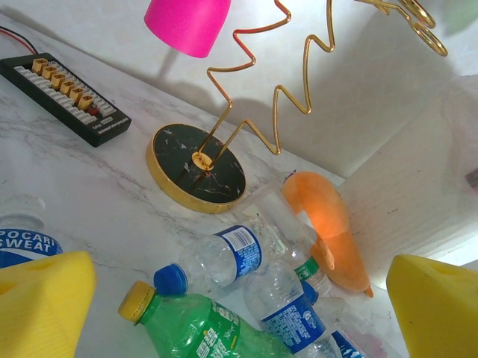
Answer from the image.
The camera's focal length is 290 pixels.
Operator: If this image were mirrored left-to-right, would the blue-capped bottle located at [221, 257] then be to the left or right of the yellow cap located at [140, 294]?
Robot: Left.
Operator: Moving the yellow cap located at [140, 294] which way, left or right, would make it less off-centre in the picture?
Robot: Right.
Operator: If y grows downward from the top of the photo, does the blue-capped bottle located at [221, 257] have a bigger y than the green bottle located at [188, 326]?
Robot: No.
Operator: If you crop this photo from the top edge downward, is the green bottle located at [188, 326] the last of the two to be cut away, compared with the blue-capped bottle located at [221, 257]?
Robot: Yes.
Operator: Does moving the Pocari Sweat bottle located at [276, 300] rightward, as the camera sees it, eat into the gap between it and the green bottle located at [188, 326]?
Robot: No.
